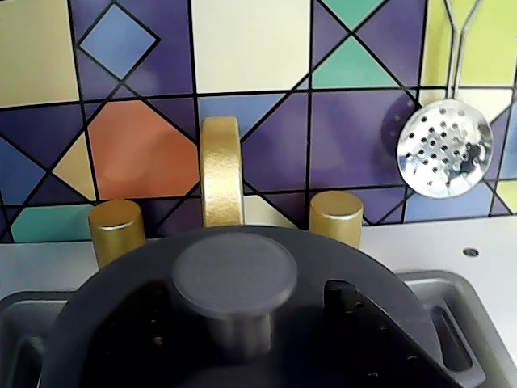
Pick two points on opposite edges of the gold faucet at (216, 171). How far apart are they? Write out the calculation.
Actual size ~ 1.6 cm
Endpoints: (201, 172), (242, 170)
Apparent size = sqrt((242 - 201)**2 + (172 - 170)**2) = 41 px
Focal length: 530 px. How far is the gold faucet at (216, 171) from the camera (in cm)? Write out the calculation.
Distance = focal length * actual size / apparent size = 530 * 1.6 / 41 = 20.7 cm
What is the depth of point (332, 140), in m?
0.279
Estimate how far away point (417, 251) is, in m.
0.287
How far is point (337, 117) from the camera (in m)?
0.273
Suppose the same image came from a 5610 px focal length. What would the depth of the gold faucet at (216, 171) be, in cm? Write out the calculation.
Distance = focal length * actual size / apparent size = 5610 * 1.6 / 41 = 218.9 cm
